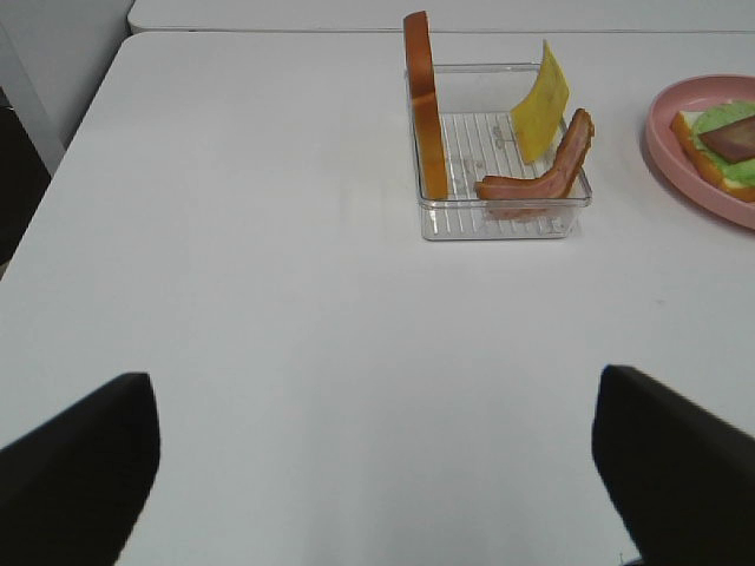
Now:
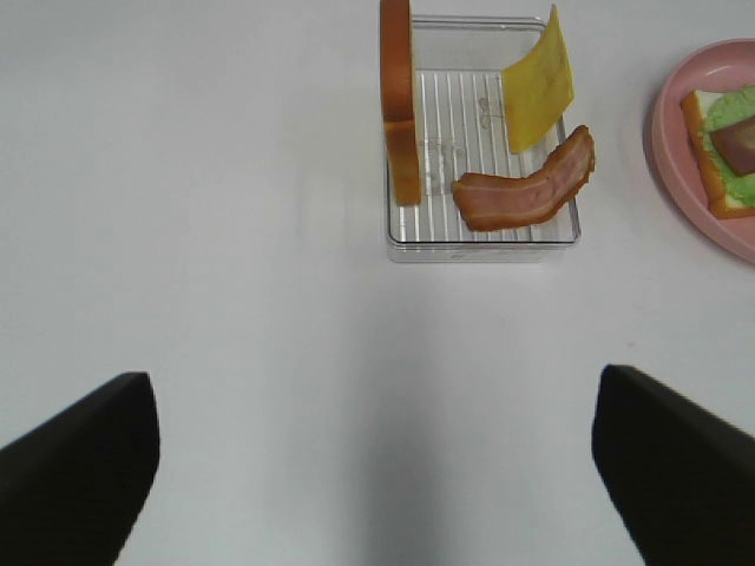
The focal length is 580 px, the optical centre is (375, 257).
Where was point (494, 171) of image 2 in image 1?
[512, 175]
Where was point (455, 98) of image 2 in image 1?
[472, 130]
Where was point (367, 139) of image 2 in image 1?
[399, 158]
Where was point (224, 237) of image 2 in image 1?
[277, 226]
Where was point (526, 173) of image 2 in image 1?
[540, 174]
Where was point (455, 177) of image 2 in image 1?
[478, 180]
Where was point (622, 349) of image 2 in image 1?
[650, 305]
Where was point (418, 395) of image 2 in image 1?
[455, 342]
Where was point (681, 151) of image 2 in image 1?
[677, 157]
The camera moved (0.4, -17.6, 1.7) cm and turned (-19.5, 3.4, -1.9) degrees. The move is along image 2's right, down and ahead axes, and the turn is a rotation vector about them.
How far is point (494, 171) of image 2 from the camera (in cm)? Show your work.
In image 1: (512, 175)
Lens distortion: small
Corrected for the turn = (512, 175) rotated by (19.5, -3.4, 1.9) degrees = (496, -38)
Shift in y = -38 - 171 = -209 px
Pixels from centre = -38 - 257 = -295 px
Depth = (focal length × move down - pixels from centre × move ahead) / shift = (580 × (-17.6) - (-295) × 1.7) / (-209) = (-10208 - (-501.5)) / (-209) = -9706.5 / (-209) = 46.4 cm
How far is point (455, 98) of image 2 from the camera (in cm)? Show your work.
In image 1: (472, 130)
Lens distortion: small
Corrected for the turn = (472, 130) rotated by (19.5, -3.4, 1.9) degrees = (457, -97)
Shift in y = -97 - 98 = -195 px
Pixels from centre = -97 - 257 = -354 px
Depth = (focal length × move down - pixels from centre × move ahead) / shift = (580 × (-17.6) - (-354) × 1.7) / (-195) = (-10208 - (-601.8)) / (-195) = -9606.2 / (-195) = 49.3 cm
